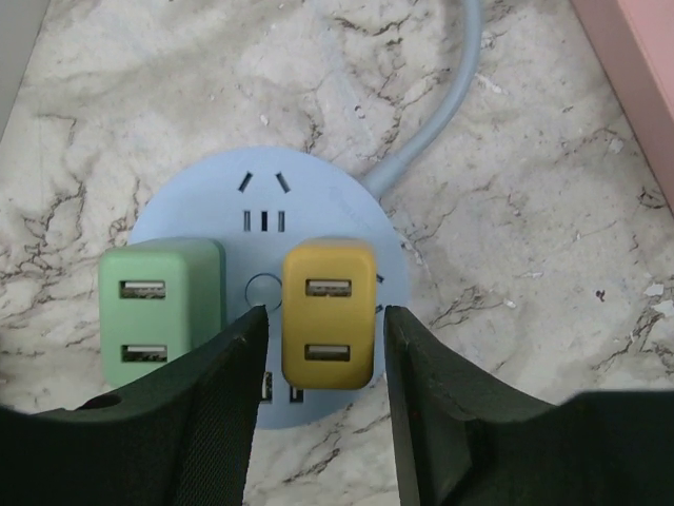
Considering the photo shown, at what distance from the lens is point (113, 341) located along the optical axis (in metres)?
0.127

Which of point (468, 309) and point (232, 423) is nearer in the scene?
point (232, 423)

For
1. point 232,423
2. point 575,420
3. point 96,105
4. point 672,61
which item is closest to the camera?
point 575,420

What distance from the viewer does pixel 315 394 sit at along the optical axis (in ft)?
0.585

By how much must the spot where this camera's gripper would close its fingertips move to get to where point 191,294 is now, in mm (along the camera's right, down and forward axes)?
(-37, -9, -21)

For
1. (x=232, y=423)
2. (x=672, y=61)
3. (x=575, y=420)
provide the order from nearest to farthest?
(x=575, y=420) < (x=232, y=423) < (x=672, y=61)

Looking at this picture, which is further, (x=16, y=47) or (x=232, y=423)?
(x=16, y=47)

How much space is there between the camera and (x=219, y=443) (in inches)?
3.65

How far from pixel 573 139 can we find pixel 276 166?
0.129 m

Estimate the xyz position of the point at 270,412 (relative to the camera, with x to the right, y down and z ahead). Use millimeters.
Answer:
(-26, 63, 178)

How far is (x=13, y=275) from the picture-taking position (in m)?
0.200

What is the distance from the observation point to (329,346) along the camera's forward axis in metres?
0.127

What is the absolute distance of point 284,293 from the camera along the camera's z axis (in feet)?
0.414

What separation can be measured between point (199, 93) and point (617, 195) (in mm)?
186

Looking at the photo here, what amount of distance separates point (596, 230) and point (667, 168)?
36 millimetres

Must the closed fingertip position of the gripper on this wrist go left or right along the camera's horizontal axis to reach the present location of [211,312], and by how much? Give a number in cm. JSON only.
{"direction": "left", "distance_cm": 3.7}

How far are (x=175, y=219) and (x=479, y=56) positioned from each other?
0.451 feet

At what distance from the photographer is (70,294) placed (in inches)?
7.89

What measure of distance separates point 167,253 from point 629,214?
0.627 feet

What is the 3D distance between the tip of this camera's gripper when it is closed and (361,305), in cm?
2.7

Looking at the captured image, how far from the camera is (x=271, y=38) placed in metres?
0.191

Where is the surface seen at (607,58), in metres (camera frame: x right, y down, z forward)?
(0.111, -0.080, 0.184)

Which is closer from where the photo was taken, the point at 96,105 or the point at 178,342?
the point at 178,342

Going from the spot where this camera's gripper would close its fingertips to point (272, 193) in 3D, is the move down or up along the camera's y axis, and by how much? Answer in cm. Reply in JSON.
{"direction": "up", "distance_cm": 4.2}

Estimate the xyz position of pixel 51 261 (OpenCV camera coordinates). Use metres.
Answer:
(-0.124, 0.004, 0.199)

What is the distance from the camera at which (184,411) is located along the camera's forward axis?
7.3 centimetres
